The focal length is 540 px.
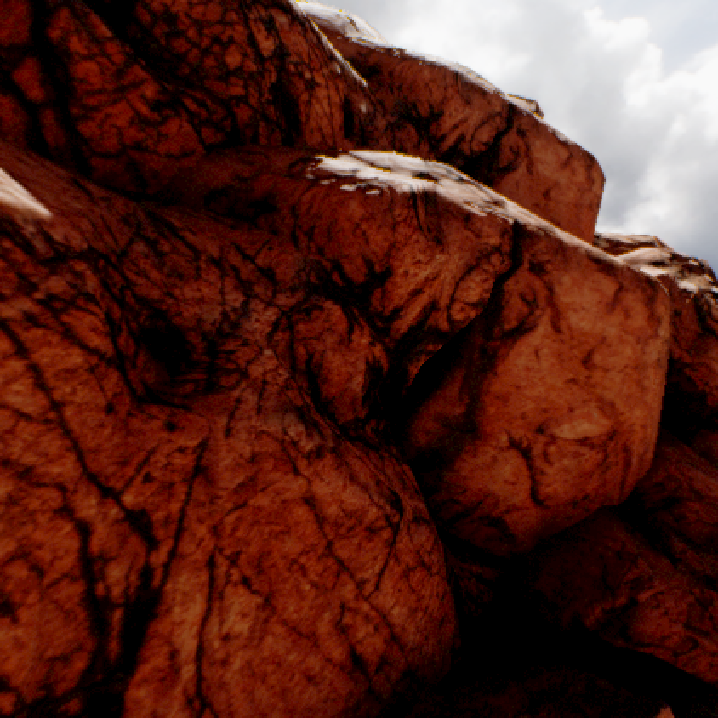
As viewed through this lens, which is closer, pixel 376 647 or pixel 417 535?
pixel 376 647

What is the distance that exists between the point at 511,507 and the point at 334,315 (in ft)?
28.9

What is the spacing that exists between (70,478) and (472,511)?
40.0 ft

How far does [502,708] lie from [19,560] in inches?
354

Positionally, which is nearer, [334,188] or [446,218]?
[334,188]

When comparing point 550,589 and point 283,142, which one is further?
point 283,142

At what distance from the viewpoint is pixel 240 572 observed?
34.1ft

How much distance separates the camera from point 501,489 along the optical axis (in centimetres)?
1719

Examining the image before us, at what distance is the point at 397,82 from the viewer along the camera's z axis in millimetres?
27153

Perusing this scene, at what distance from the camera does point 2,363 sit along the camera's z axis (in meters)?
7.72

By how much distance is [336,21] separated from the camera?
29.8 metres

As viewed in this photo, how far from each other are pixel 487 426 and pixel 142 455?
35.1 feet

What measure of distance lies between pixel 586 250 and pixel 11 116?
16.9 metres

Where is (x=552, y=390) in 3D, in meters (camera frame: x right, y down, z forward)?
(6.50, 1.06, 17.50)

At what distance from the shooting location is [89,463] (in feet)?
29.2

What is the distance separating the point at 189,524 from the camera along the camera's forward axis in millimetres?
9972

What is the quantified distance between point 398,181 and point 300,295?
14.7 feet

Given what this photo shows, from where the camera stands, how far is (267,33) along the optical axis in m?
17.6

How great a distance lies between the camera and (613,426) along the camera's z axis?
1798 centimetres

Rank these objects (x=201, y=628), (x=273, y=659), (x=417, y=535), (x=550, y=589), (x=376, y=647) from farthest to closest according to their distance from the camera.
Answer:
(x=550, y=589)
(x=417, y=535)
(x=376, y=647)
(x=273, y=659)
(x=201, y=628)

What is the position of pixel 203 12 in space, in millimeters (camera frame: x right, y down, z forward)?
(-4249, -9732, 16588)

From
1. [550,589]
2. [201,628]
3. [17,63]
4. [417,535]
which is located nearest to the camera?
[201,628]

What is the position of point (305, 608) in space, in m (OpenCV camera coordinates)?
(-1.04, 5.11, 11.11)
